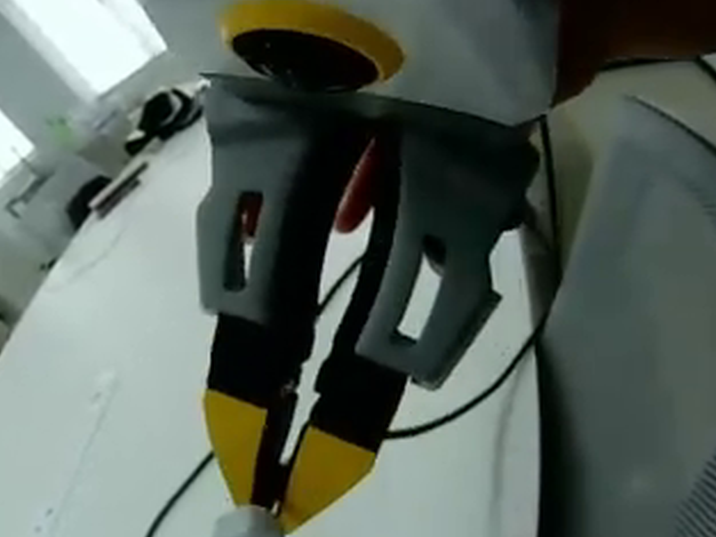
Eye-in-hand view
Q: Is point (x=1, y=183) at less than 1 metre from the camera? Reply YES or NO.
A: NO
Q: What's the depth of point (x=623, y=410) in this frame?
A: ~0.3 metres
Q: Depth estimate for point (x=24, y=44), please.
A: ~2.1 metres
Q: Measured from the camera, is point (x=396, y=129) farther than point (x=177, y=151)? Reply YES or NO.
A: NO
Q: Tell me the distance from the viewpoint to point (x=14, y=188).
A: ~2.6 metres
